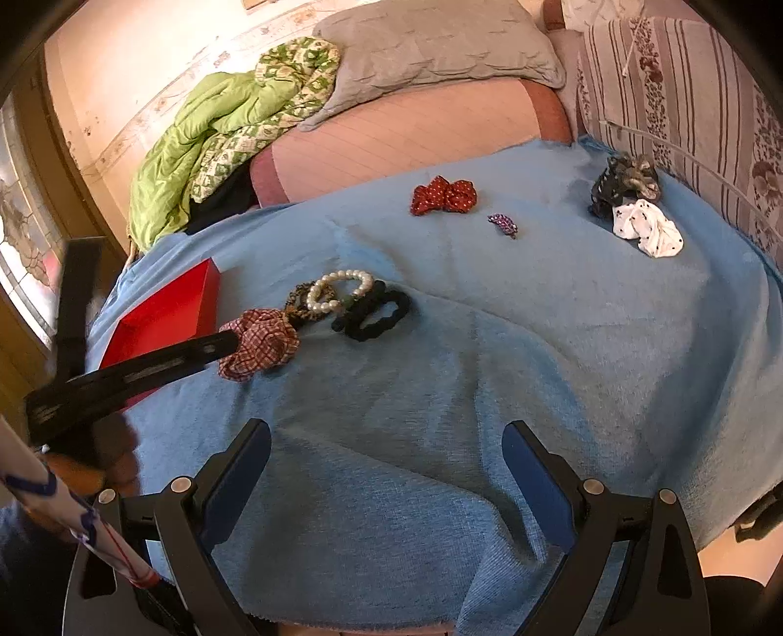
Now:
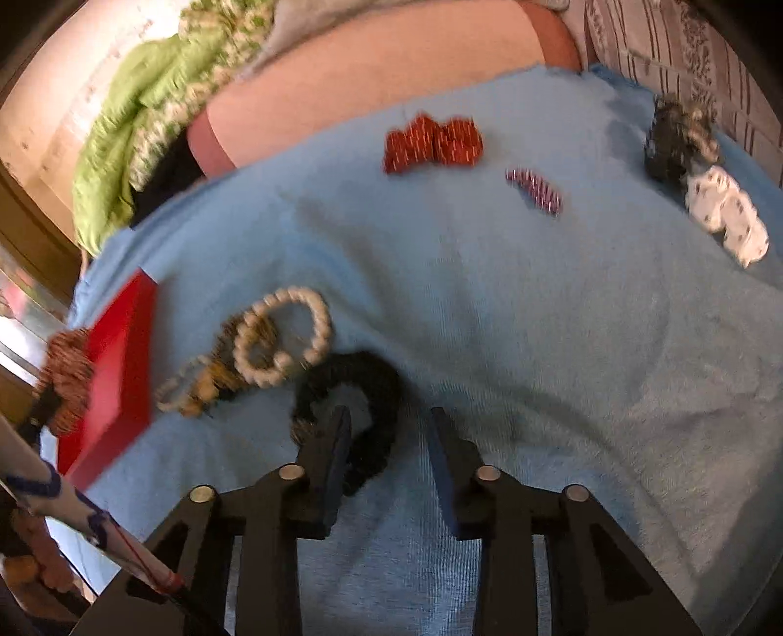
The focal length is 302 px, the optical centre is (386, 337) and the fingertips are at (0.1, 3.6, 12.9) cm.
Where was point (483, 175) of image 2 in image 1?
[474, 217]
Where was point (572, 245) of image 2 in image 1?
[522, 251]
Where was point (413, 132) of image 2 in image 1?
[431, 187]
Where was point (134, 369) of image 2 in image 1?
[206, 318]
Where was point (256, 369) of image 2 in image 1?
[322, 304]
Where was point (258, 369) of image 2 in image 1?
[324, 304]
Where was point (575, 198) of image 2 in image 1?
[531, 229]
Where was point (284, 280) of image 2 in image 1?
[340, 267]
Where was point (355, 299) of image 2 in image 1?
[388, 274]
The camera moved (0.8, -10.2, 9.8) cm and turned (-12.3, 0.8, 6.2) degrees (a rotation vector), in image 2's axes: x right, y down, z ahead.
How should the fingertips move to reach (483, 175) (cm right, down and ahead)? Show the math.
Match in image 1: (474, 217)
Lens distortion: noticeable, but triangulation still works here
Without the rotation = (474, 217) rotated by (12.3, -0.8, -6.2) degrees = (461, 124)
Shift in y = 124 − 175 = -51 px
Pixels from centre = 124 − 337 = -213 px
Depth = (focal length × move down − pixels from centre × move ahead) ÷ shift = (302 × (-10.2) − (-213) × 9.8) ÷ (-51) = (-3080.4 − (-2087.4)) ÷ (-51) = -993 ÷ (-51) = 19.5 cm
Right of the camera ≈ 7.3 cm
Down from the camera ≈ -12.3 cm
From the fingertips = (right, down, depth) − fingertips = (7.3, -12.3, 19.5) − (0.1, 3.6, 12.9) = (7.2, -15.9, 6.6) cm
Would closing now pinch that exact spot? no
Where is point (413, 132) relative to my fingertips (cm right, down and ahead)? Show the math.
Match in image 1: (431, 187)
Lens distortion: too large to triangulate
Estimated depth ≈ 21.5 cm
Right of the camera ≈ 2.3 cm
Down from the camera ≈ -17.7 cm
From the fingertips = (right, down, depth) − fingertips = (2.3, -17.7, 21.5) − (0.1, 3.6, 12.9) = (2.2, -21.3, 8.6) cm
Would closing now pinch that exact spot? no
